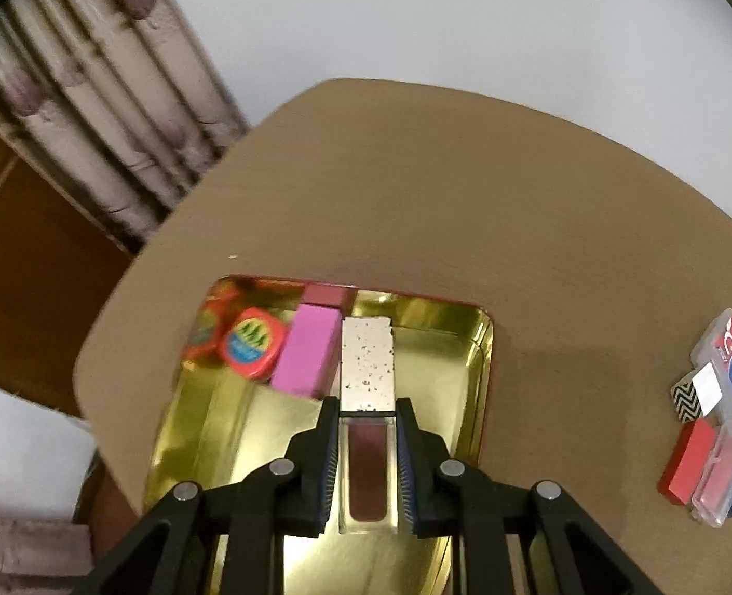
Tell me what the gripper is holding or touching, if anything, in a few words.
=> A clear tube with a speckled cap
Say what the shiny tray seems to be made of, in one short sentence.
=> It seems to be made of shiny metal.
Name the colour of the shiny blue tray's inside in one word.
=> Gold
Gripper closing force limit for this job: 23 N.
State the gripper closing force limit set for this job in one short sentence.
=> The gripper closing force limit is 23 N.
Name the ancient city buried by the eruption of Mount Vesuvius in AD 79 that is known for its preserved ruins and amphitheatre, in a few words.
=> Pompeii, in Italy
Which one is farther, camera-wise: the speckled gold cap seen at (368, 408) or the tan-covered bench seen at (423, 195)?
=> The tan-covered bench
